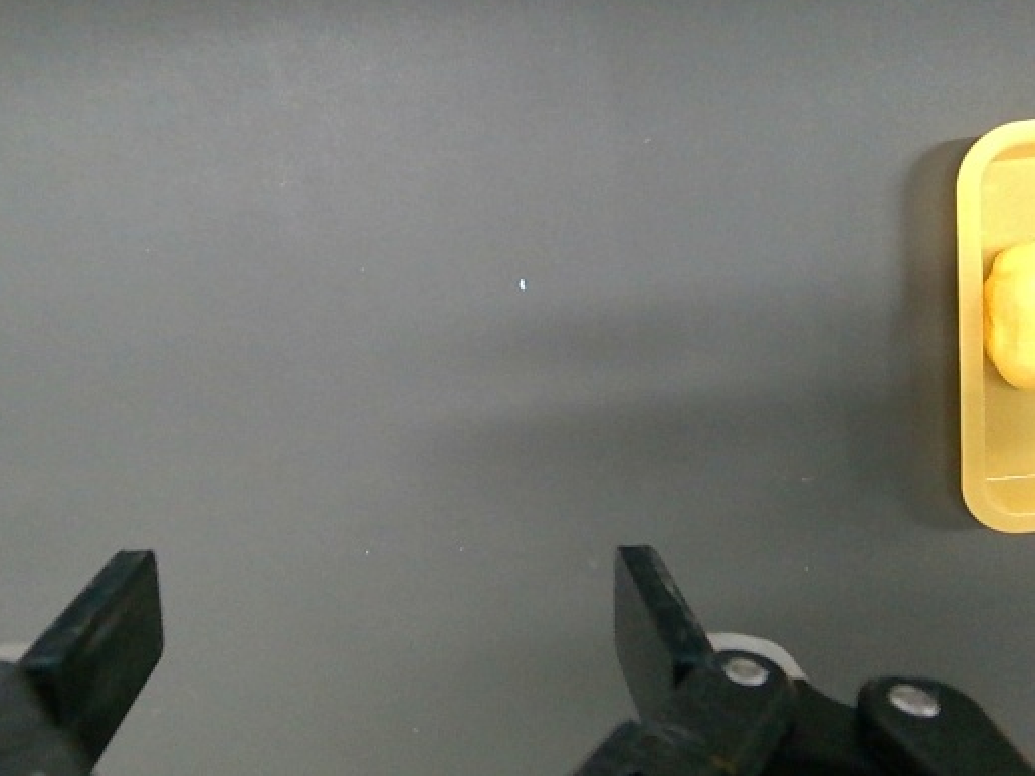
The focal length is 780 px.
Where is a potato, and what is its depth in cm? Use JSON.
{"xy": [1031, 316], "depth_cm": 45.8}
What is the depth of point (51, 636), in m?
0.118
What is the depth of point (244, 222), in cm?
52.4
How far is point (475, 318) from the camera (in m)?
0.528
